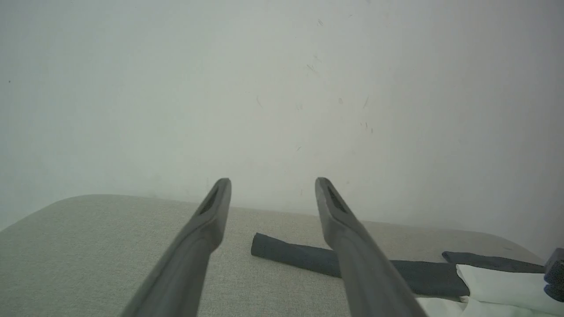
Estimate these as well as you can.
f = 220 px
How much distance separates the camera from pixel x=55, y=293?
228 millimeters

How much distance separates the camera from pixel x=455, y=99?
522 millimeters

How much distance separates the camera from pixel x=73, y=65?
476 millimeters

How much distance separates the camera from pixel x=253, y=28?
464 millimeters

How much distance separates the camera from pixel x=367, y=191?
621 millimeters

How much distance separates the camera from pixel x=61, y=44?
460 millimeters

